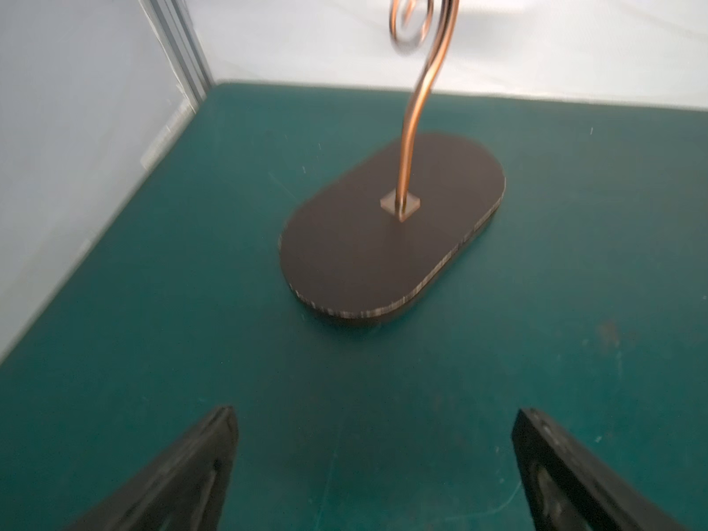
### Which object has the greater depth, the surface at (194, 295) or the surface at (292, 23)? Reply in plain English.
The surface at (292, 23) is more distant.

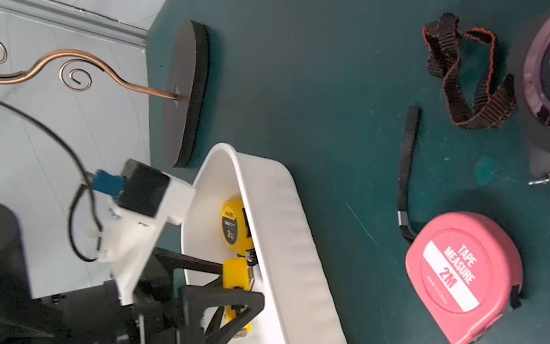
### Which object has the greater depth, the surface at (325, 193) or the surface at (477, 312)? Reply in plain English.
The surface at (325, 193) is more distant.

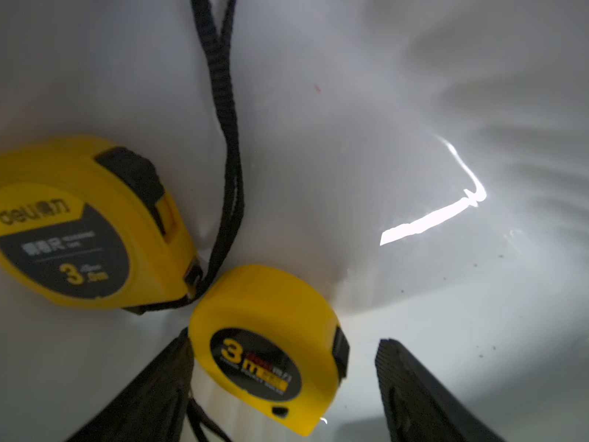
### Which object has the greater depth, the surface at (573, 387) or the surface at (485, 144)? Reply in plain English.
The surface at (573, 387) is more distant.

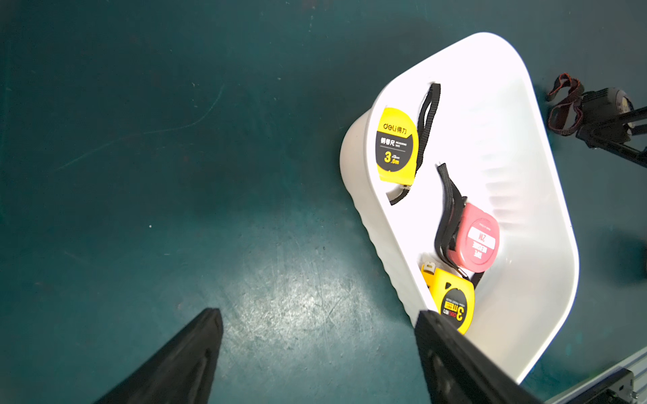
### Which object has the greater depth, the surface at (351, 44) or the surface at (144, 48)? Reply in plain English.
The surface at (351, 44) is more distant.

